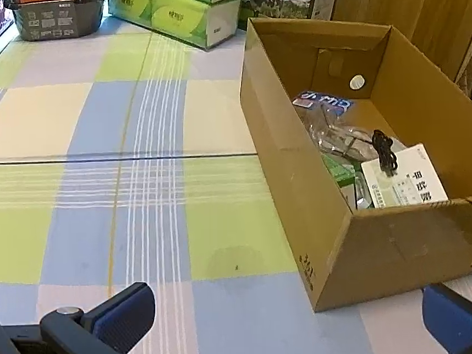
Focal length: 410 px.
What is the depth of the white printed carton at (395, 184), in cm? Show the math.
Actual size: about 7.2 cm
Opposite edges: (369, 193), (435, 171)
Size in pixels = sqrt((435 - 369)^2 + (193 - 171)^2) = 70 px
Depth = focal length * actual size / size in pixels = 410 * 7.2 / 70 = 42.2 cm
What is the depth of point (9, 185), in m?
0.394
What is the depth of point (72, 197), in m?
0.402
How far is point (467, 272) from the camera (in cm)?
40.1
